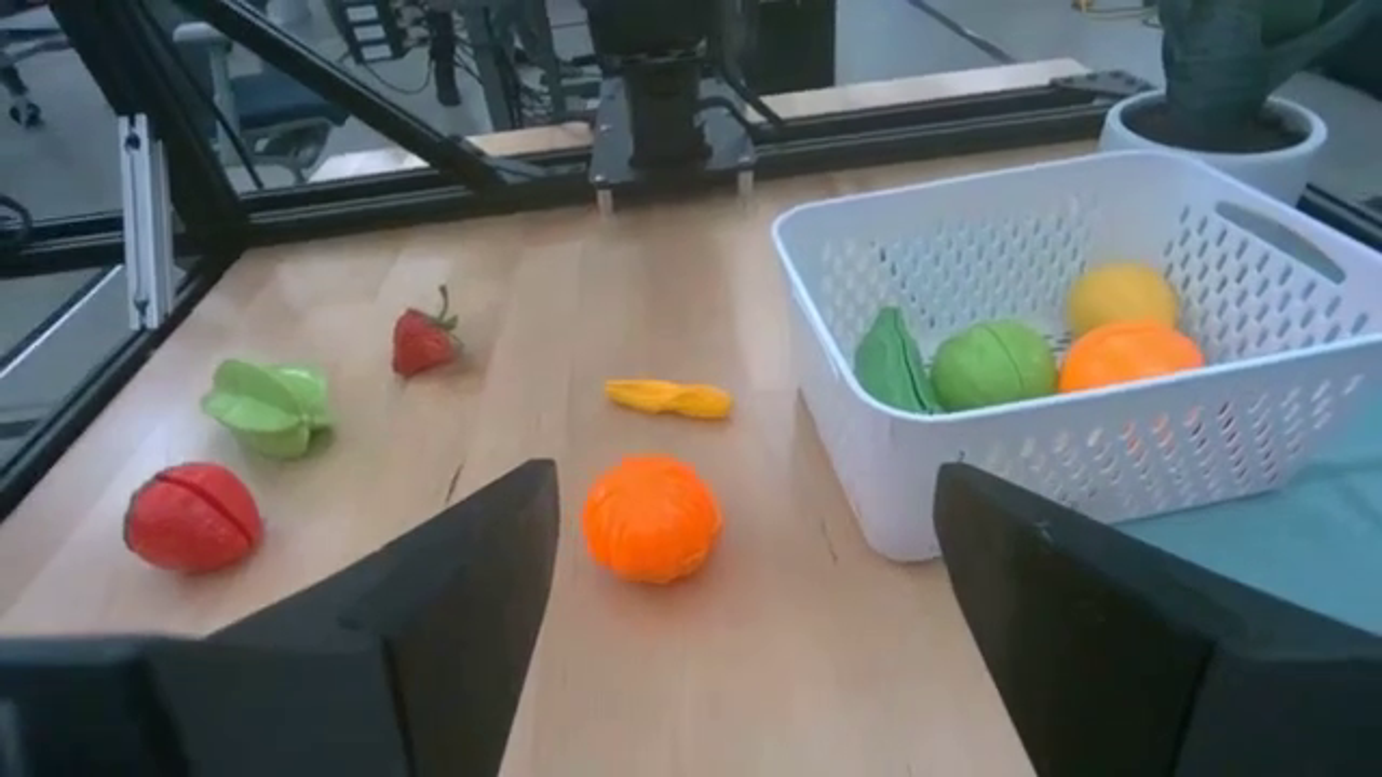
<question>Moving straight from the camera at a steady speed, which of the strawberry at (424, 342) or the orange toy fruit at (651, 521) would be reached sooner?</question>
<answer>the orange toy fruit</answer>
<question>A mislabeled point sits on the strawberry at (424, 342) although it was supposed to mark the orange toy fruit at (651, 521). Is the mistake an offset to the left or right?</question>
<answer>left</answer>
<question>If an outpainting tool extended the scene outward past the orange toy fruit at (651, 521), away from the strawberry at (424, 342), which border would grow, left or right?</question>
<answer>right</answer>
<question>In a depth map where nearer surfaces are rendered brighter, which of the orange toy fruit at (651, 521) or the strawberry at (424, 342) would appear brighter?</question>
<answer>the orange toy fruit</answer>
